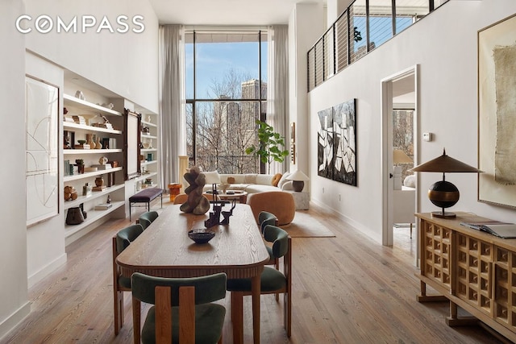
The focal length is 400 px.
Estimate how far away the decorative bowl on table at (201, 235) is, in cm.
251.0
